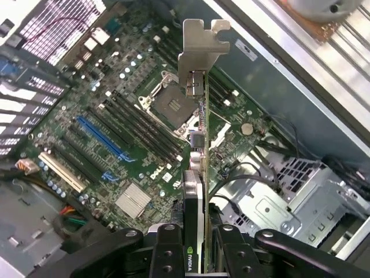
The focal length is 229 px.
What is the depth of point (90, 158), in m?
0.37
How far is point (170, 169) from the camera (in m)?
0.37
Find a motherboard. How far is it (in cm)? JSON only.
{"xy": [115, 115], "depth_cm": 36.4}
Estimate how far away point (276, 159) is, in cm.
40.0
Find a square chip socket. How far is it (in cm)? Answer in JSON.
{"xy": [167, 101], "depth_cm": 36.8}
